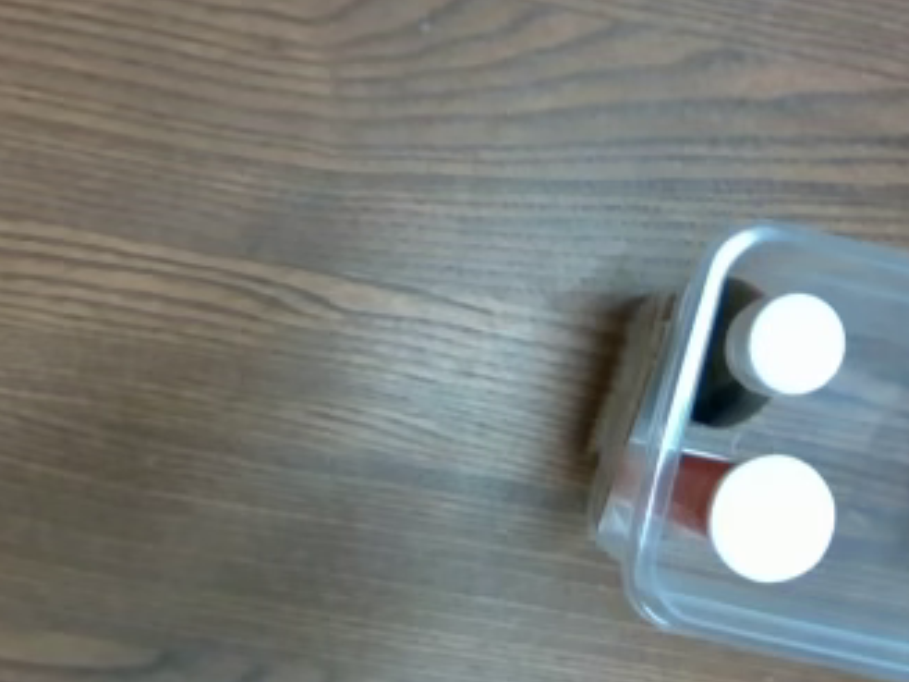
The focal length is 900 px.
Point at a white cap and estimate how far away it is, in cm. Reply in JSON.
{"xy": [771, 514], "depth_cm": 24.2}
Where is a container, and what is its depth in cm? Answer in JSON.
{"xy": [907, 431], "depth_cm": 39.1}
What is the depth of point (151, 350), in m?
0.359
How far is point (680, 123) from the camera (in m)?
0.371
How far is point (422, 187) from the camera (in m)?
0.363
